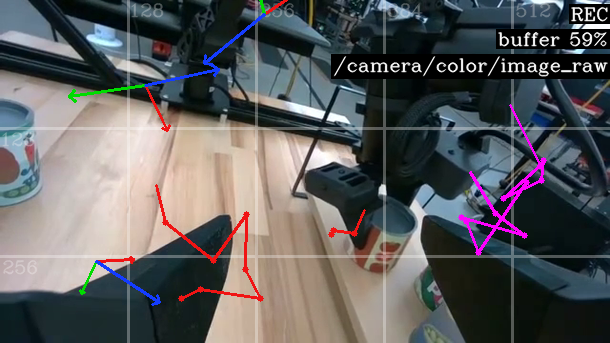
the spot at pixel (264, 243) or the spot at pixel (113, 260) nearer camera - the spot at pixel (113, 260)
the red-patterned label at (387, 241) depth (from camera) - 0.310 metres
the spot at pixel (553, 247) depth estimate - 1.854 metres
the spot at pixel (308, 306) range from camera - 0.329 metres
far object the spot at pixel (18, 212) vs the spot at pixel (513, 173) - the spot at pixel (513, 173)
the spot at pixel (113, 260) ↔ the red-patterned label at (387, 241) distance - 0.268 metres
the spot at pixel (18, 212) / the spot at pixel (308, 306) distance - 0.306 metres
